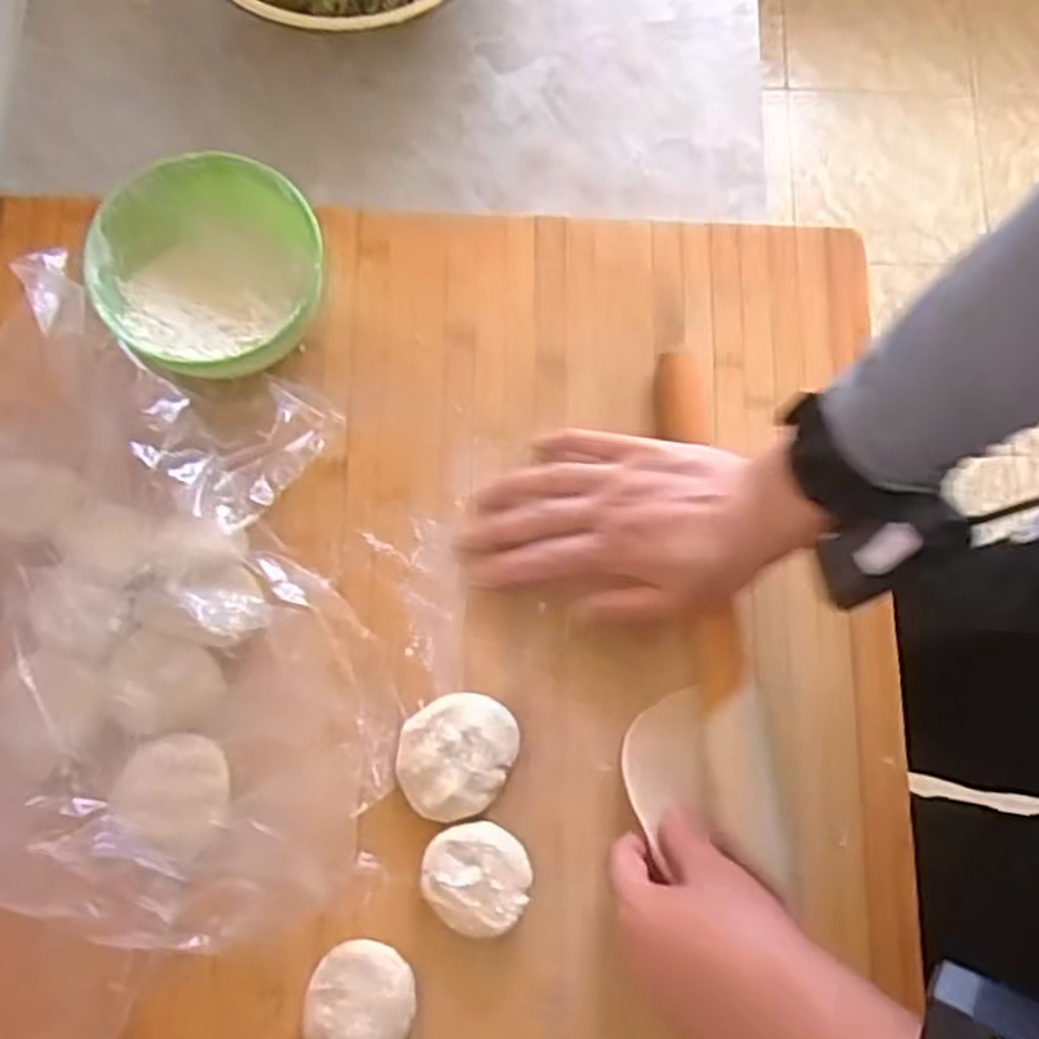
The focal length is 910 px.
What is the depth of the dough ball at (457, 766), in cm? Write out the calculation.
Endpoints: (457, 692), (457, 822)
Physical span ≈ 7.2 cm
Apparent span = 822 - 692 = 130 px
Depth = focal length * physical span / apparent span = 910 * 7.2 / 130 = 50.4 cm
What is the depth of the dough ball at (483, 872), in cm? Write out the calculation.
Endpoints: (476, 821), (476, 939)
Physical span ≈ 6.3 cm
Apparent span = 939 - 821 = 118 px
Depth = focal length * physical span / apparent span = 910 * 6.3 / 118 = 48.6 cm
